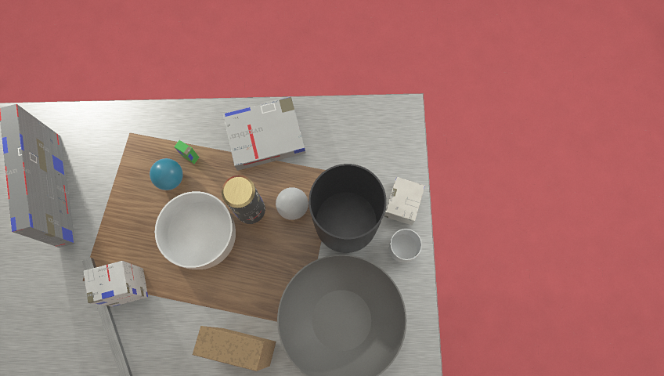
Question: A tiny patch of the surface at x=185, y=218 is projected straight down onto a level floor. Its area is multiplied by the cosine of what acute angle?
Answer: 0 degrees.

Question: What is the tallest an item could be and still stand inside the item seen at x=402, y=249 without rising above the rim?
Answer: 39 mm.

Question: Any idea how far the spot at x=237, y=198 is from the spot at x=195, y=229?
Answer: 165 mm.

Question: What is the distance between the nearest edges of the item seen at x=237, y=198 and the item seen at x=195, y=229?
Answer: 6 mm.

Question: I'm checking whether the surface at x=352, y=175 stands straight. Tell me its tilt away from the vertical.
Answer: 1 degree.

